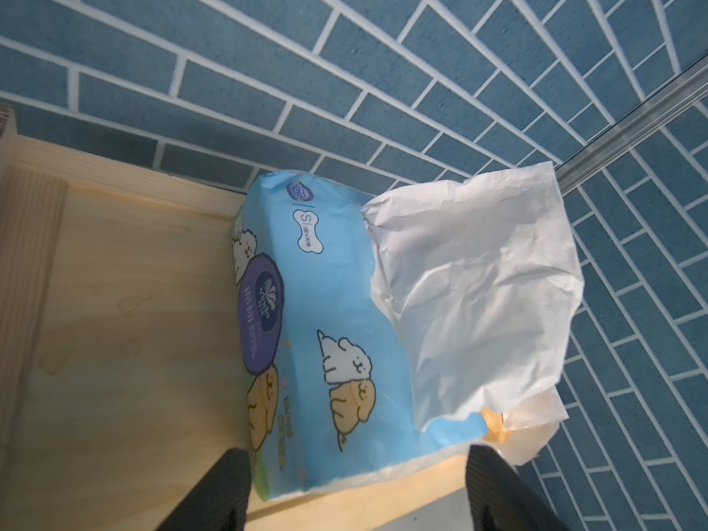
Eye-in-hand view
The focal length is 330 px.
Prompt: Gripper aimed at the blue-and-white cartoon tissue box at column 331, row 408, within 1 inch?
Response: yes

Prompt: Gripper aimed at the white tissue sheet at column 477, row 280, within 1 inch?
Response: no

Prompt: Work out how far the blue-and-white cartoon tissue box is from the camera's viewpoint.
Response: 4.7 inches

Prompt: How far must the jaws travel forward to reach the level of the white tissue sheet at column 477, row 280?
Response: 2.8 inches

